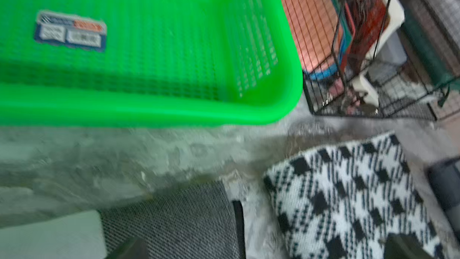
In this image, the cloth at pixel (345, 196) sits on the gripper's right.
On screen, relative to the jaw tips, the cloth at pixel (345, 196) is higher.
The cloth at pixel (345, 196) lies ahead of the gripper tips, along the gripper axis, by 0.143 m.
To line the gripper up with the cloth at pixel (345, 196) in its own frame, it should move 0.088 m right and 0.128 m down.
